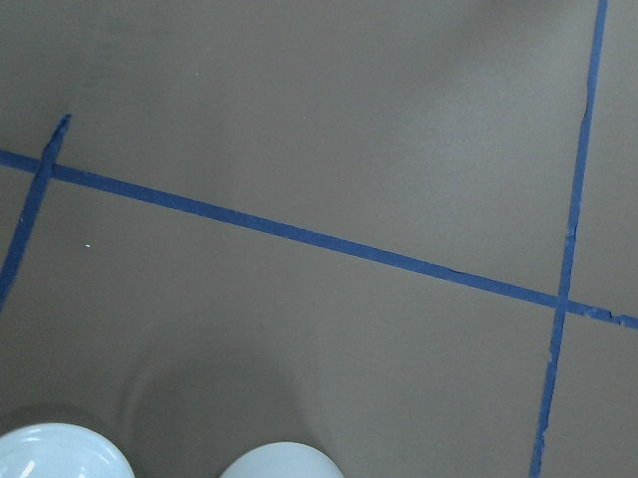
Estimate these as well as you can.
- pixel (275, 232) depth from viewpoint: 13.2 inches
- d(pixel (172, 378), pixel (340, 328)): 4.7 inches
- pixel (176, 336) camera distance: 12.4 inches
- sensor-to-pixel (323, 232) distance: 13.5 inches
